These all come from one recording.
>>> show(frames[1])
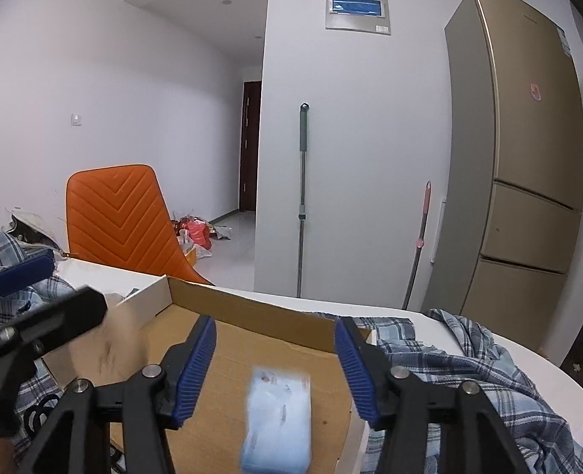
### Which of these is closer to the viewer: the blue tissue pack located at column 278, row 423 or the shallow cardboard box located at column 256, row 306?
The blue tissue pack

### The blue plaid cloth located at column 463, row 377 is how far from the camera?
Around 166 mm

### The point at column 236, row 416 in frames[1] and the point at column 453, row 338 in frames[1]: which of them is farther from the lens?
The point at column 453, row 338 in frames[1]

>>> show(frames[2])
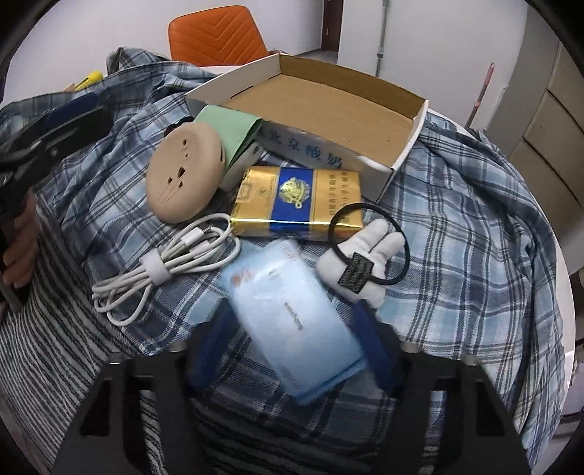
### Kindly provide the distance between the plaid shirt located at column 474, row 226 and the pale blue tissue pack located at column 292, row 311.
Around 188 mm

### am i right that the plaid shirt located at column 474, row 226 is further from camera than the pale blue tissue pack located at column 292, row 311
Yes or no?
Yes

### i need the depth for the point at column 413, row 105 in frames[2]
Around 222 mm

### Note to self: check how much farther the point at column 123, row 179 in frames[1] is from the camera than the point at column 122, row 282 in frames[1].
Around 397 mm

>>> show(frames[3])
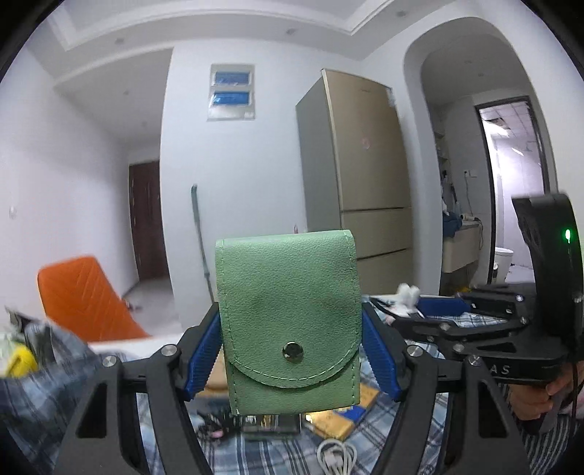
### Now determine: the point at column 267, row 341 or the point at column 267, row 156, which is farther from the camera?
The point at column 267, row 156

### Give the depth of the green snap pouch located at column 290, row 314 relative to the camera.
Around 101 mm

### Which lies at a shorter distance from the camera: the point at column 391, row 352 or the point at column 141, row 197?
The point at column 391, row 352

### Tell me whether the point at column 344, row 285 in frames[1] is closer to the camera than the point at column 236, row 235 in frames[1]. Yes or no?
Yes

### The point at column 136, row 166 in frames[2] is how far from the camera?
Around 198 mm

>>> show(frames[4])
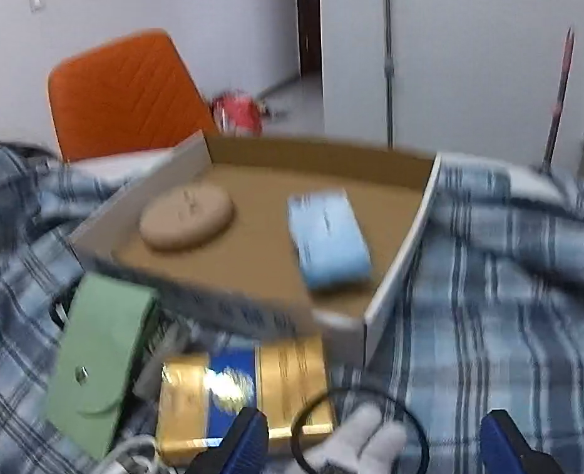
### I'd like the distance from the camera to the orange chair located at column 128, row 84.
Around 859 mm

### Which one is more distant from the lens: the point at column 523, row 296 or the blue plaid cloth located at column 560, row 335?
The point at column 523, row 296

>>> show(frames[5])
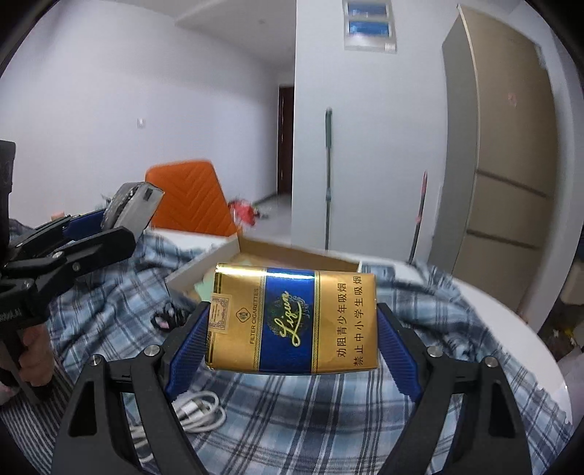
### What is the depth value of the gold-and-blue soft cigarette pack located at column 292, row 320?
Around 102 mm

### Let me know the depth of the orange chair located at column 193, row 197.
Around 931 mm

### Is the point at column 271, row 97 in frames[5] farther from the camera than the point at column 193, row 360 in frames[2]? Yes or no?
Yes

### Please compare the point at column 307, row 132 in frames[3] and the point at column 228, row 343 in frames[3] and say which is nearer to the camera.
The point at column 228, row 343 in frames[3]

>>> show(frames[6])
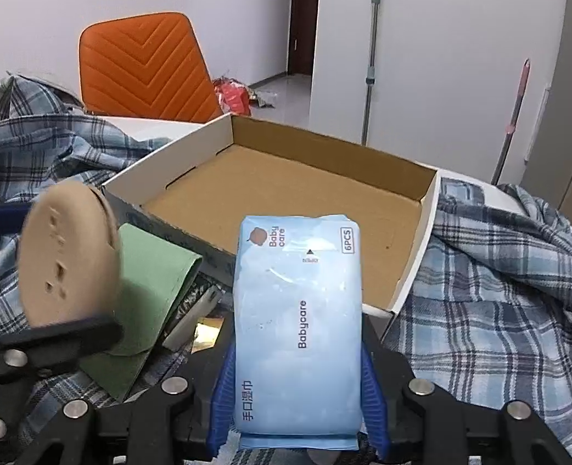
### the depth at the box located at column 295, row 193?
Around 318 mm

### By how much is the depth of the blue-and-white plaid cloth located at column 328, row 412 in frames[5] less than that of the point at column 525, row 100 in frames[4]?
904 mm

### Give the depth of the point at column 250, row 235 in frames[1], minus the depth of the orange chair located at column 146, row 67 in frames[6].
2275 mm

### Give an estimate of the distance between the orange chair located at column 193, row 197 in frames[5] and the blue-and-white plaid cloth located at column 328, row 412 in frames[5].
Around 974 mm

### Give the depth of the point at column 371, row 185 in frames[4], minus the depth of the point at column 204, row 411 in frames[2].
238 mm

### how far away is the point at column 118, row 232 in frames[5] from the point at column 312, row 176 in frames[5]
Around 1362 mm

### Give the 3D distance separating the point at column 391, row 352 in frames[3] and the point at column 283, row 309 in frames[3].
Around 51 mm

